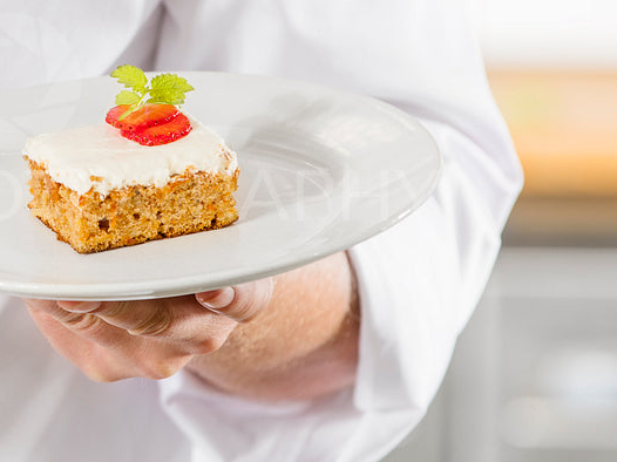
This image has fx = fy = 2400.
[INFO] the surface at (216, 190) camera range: 1.058 m.
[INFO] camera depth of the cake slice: 1.083 m.
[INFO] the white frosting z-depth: 1.089 m.
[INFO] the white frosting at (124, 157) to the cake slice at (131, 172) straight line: 0.009 m.
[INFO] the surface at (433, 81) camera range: 1.142 m.
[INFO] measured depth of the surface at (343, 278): 1.114 m.
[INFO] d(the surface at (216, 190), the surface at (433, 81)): 0.147 m.
